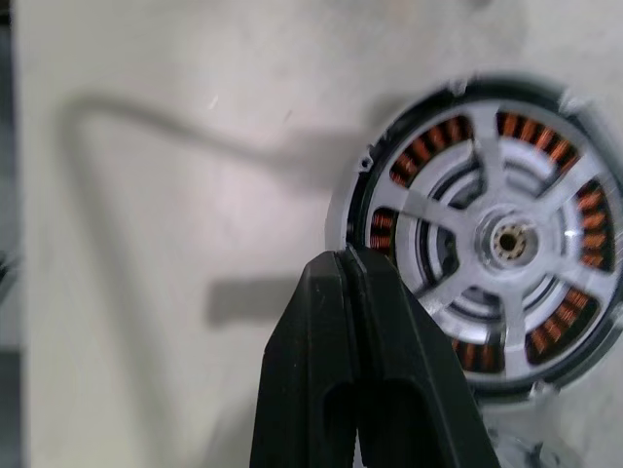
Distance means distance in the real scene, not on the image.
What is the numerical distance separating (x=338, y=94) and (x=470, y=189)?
0.199 feet

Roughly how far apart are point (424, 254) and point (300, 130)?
6.3 centimetres

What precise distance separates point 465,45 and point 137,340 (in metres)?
0.17

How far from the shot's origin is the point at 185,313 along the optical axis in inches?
5.13

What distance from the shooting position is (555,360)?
0.13 m

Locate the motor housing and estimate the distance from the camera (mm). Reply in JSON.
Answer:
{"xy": [487, 235], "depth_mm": 122}

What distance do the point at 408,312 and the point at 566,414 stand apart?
117mm

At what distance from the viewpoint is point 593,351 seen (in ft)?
0.42

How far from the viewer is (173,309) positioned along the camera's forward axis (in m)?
0.13

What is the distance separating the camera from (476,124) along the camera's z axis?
0.12m

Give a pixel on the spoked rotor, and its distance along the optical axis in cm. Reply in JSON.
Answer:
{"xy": [507, 245], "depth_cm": 12.3}

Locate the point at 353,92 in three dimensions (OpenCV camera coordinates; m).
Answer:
(0.018, -0.054, 0.148)

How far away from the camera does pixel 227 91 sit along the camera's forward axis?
13.9 centimetres

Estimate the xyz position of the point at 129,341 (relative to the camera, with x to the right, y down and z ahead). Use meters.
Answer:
(-0.059, 0.036, 0.126)

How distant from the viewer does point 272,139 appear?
0.14 m

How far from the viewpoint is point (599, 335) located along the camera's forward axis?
0.13 meters
